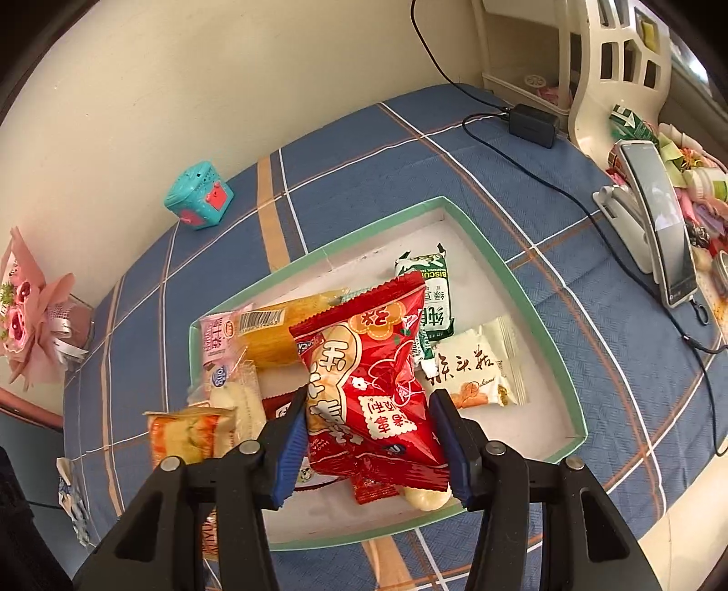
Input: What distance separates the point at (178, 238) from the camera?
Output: 390 mm.
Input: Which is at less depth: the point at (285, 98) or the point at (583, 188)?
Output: Pretty sure it's the point at (583, 188).
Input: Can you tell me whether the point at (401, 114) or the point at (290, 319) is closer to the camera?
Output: It looks like the point at (290, 319) is nearer.
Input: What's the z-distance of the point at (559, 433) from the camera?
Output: Looks like 153 mm.
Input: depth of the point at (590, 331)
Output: The point at (590, 331) sits about 174 mm away.
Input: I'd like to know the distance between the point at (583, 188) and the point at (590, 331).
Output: Just about 179 mm.
